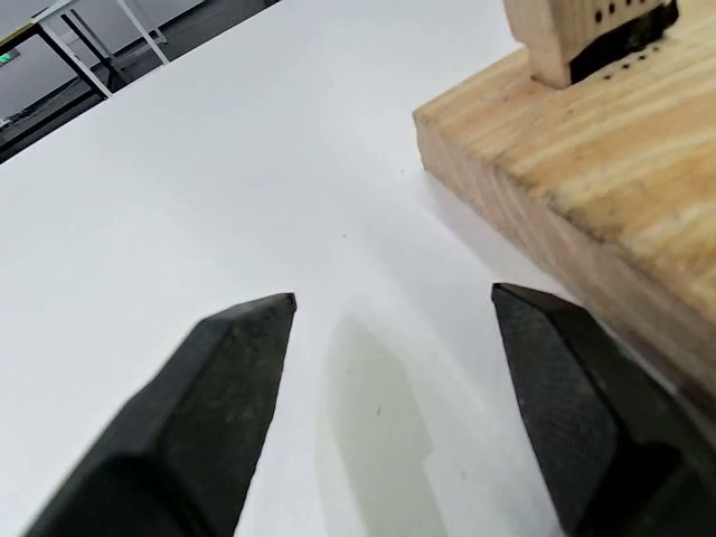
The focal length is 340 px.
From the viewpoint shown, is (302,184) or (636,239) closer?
(636,239)

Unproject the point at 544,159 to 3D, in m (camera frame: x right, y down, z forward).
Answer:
(0.047, -0.035, 0.094)

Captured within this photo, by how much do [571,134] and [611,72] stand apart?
3.2 centimetres

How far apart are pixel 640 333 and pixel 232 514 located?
10.0cm

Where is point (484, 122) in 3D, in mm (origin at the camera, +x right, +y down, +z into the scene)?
(38, -56, 116)

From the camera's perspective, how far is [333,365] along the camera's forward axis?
0.11 m

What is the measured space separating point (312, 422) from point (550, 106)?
4.86 inches

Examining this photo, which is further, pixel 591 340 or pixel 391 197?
pixel 391 197

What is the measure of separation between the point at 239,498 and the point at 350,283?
0.256ft

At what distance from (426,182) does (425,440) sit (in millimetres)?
105

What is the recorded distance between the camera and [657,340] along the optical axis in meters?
0.08

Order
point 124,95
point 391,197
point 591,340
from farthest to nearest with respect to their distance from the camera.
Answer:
point 124,95, point 391,197, point 591,340

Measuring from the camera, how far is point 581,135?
94 millimetres

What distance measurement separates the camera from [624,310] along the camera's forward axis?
8.3 cm

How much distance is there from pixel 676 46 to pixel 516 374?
0.11 meters

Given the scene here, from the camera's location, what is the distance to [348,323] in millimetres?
120

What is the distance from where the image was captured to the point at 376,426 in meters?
0.10

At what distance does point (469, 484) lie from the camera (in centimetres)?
8.6

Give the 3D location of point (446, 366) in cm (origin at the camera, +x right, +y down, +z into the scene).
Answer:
(2.2, 2.5, 10.3)

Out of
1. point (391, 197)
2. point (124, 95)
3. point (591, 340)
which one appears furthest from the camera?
point (124, 95)

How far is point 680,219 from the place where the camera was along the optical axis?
72 millimetres

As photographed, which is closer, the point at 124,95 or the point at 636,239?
the point at 636,239

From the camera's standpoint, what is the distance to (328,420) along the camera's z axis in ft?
0.34
